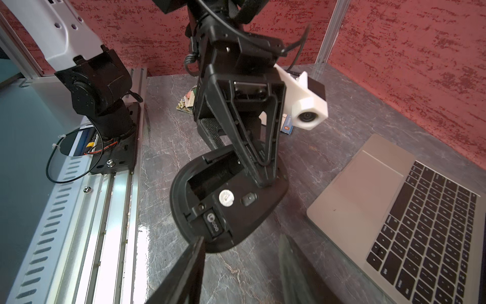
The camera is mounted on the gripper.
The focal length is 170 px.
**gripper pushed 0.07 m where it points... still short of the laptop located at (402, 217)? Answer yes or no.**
yes

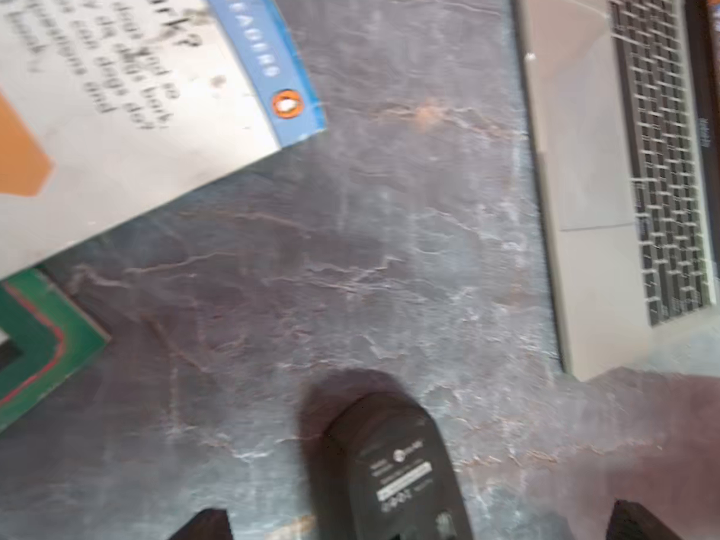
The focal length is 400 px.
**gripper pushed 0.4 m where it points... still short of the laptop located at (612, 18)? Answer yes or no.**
no

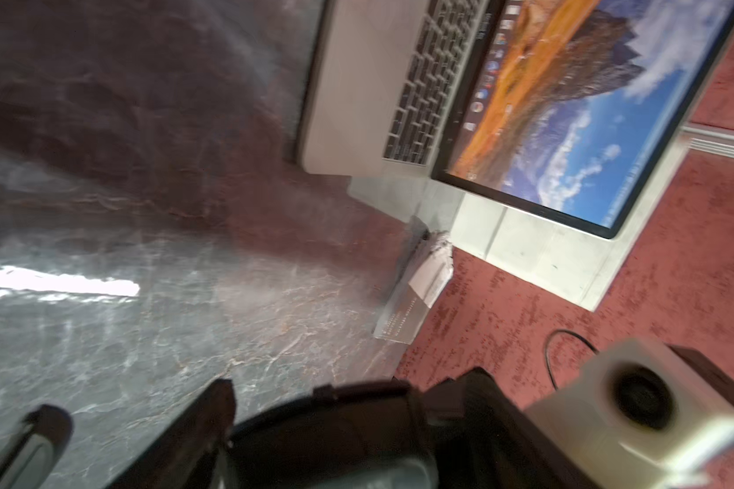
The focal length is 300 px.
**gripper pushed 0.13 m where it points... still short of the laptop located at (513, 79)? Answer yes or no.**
yes

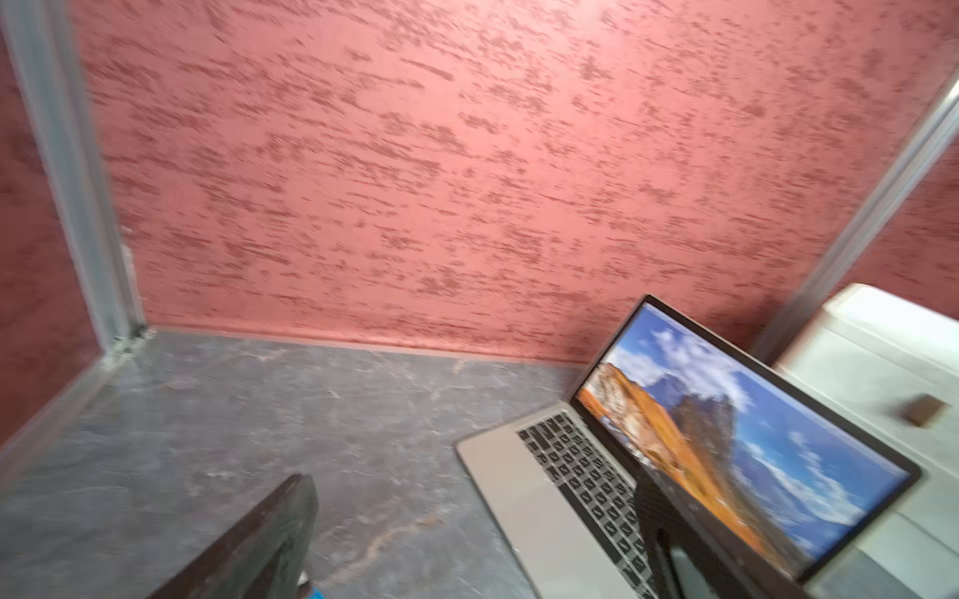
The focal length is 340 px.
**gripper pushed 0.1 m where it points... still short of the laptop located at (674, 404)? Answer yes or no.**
yes

